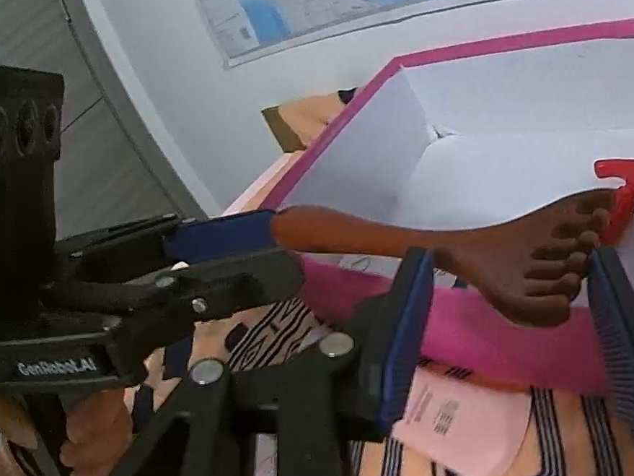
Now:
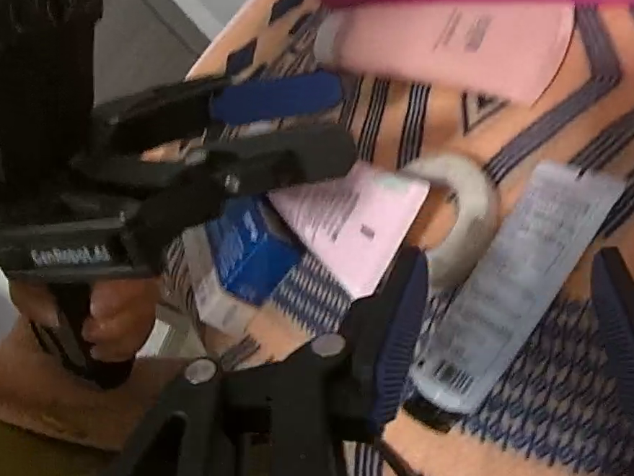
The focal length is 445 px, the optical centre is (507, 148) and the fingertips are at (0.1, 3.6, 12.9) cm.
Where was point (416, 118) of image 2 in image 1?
[392, 474]
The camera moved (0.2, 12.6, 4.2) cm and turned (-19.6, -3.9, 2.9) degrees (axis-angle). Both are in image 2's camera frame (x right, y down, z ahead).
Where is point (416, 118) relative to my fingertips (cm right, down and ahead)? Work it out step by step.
In image 1: (392, 474)
Lens distortion: too large to triangulate
Depth by eye ≈ 22.2 cm
Right of the camera = (x - centre x) × depth / focal length = (416 - 507) × 22.2 / 445 = -4.5 cm
Down from the camera = (y - centre y) × depth / focal length = (118 - 148) × 22.2 / 445 = -1.5 cm
Offset = (right, down, depth) - fingertips = (-4.5, -1.5, 22.2) - (0.1, 3.6, 12.9) = (-4.6, -5.1, 9.3) cm
Is that point where the fingertips would close? no
